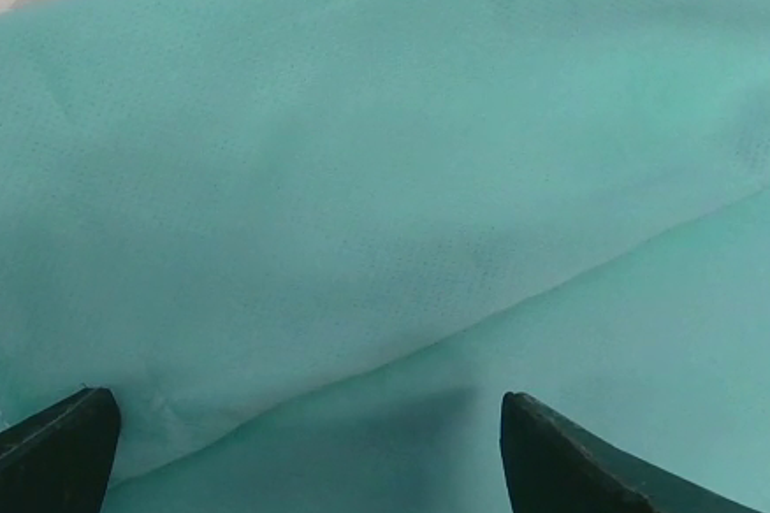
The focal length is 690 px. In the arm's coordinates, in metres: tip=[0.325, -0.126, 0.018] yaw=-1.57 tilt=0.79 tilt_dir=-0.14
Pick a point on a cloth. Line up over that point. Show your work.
Cloth: pixel (479, 153)
Where the gripper would land: (299, 395)
Gap right in the image ≈ 0.042 m
Gap up in the image ≈ 0.057 m
Image right, in the arm's axes = (cos(yaw), sin(yaw)) = (cos(-1.57), sin(-1.57)) = (0.001, -1.000)
Image up, in the arm's axes = (-sin(yaw), cos(yaw)) = (1.000, 0.001)
Move = gap right × image right + gap up × image up = 0.042 × (0.001, -1.000) + 0.057 × (1.000, 0.001) = (0.057, -0.042) m
New position = tip + move = (0.325, -0.126) + (0.057, -0.042) = (0.382, -0.168) m
Distance to move = √(0.057² + (-0.042)²) = 0.071 m
Lined up to begin with (within 0.02 m)? 0.071 ≥ 0.02, so no
